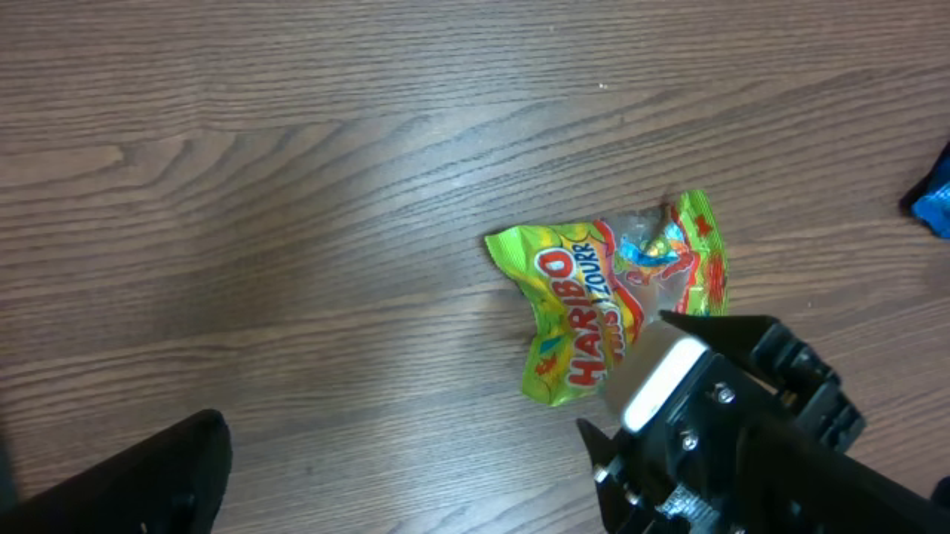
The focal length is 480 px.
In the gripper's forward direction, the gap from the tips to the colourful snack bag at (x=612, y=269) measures 21.3 cm.
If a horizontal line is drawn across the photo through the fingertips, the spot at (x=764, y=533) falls below it.
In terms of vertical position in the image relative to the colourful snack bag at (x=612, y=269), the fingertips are further down.
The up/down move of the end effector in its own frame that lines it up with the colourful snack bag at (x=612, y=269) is 6.7 cm down.
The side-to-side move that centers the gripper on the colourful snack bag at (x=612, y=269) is 8.8 cm to the right.
